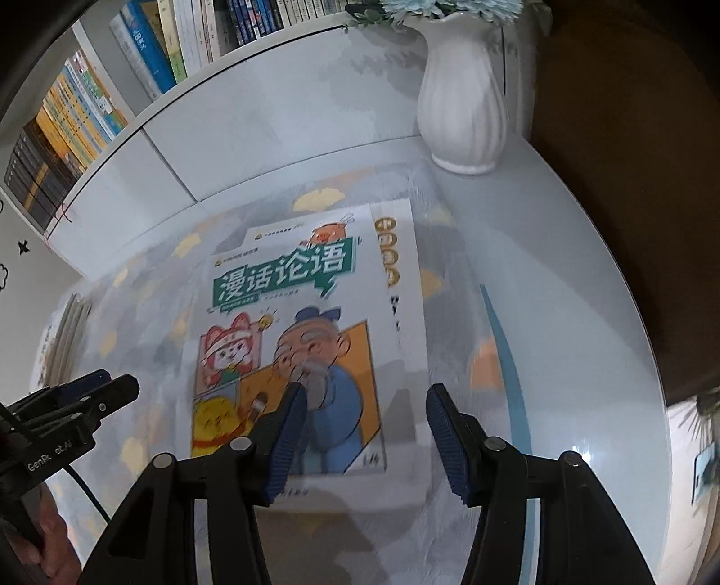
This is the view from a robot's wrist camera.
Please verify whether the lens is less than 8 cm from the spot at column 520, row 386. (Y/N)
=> N
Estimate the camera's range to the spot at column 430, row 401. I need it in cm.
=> 10.8 cm
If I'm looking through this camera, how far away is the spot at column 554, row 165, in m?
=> 0.233 m
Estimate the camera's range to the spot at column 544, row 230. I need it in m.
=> 0.185 m
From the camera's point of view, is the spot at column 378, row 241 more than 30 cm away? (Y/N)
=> N
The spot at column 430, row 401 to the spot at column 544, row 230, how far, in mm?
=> 179 mm
